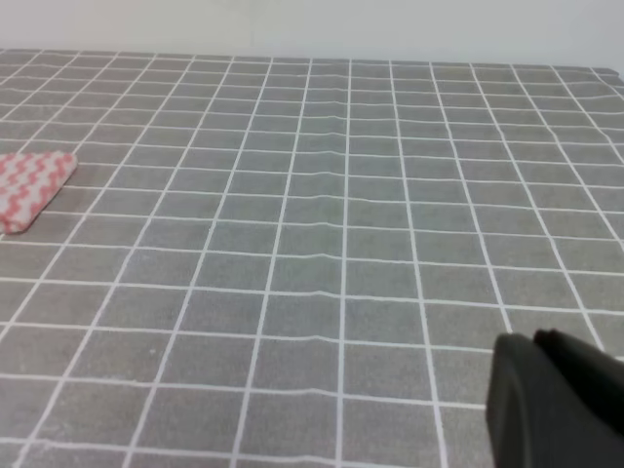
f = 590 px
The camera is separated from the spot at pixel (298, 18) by 662 mm.
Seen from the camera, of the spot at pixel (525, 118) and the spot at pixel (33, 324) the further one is the spot at pixel (525, 118).
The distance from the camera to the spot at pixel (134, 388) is 290 mm.
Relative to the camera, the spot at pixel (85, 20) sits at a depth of 672 mm.
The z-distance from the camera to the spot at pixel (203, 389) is 291 mm.
